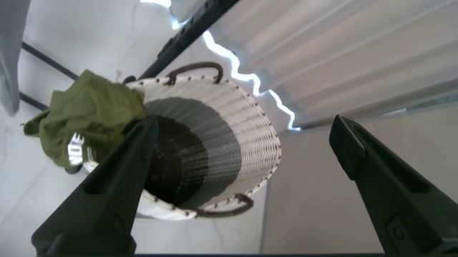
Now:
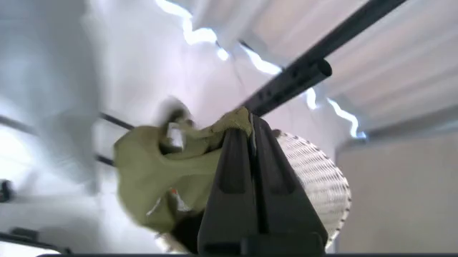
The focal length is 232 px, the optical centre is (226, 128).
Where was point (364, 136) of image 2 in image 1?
[298, 129]
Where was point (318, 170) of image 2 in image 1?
[255, 130]
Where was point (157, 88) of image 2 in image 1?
[100, 38]
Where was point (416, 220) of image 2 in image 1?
[333, 194]
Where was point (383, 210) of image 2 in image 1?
[307, 189]
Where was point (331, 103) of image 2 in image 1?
[273, 96]
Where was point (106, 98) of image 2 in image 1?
[36, 32]
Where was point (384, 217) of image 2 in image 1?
[308, 194]
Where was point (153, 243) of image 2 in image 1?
hidden
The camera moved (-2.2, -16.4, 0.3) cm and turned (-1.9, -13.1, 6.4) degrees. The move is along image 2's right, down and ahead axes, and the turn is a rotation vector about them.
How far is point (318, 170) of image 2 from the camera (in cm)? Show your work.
Match in image 1: (255, 130)
Lens distortion: small
Corrected for the turn = (255, 130) rotated by (1.9, 13.1, -6.4) degrees = (311, 116)
Parallax in y = 116 - 170 = -54 px
Pixels from centre = 116 - 128 = -12 px
Depth = (focal length * move down - pixels from centre * move ahead) / parallax = (232 * (-16.4) - (-12) * 0.3) / (-54) = (-3804.8 - (-3.6)) / (-54) = -3801.2 / (-54) = 70.4 cm
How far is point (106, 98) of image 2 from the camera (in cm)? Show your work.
Match in image 1: (36, 32)
Lens distortion: small
Corrected for the turn = (36, 32) rotated by (1.9, 13.1, -6.4) degrees = (102, 54)
Parallax in y = 54 - 98 = -44 px
Pixels from centre = 54 - 128 = -74 px
Depth = (focal length * move down - pixels from centre * move ahead) / parallax = (232 * (-16.4) - (-74) * 0.3) / (-44) = (-3804.8 - (-22.2)) / (-44) = -3782.6 / (-44) = 86.0 cm
